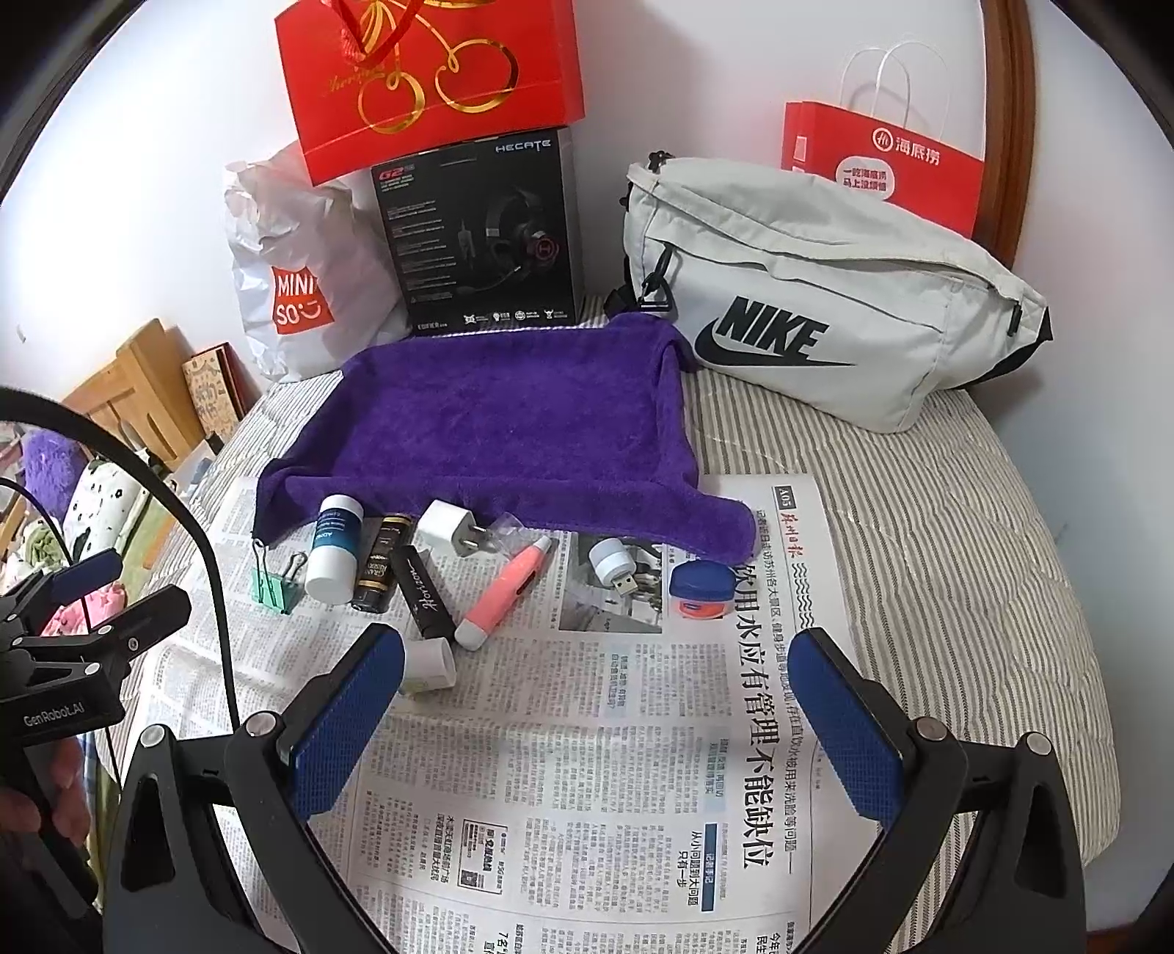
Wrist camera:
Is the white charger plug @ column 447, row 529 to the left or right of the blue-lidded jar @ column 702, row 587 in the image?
left
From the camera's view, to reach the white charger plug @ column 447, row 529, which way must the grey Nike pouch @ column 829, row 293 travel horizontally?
left
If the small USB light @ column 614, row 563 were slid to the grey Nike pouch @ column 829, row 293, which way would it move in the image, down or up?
up
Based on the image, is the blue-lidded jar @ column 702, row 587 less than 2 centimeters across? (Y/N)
N
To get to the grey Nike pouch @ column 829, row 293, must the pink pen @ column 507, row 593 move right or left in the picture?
right
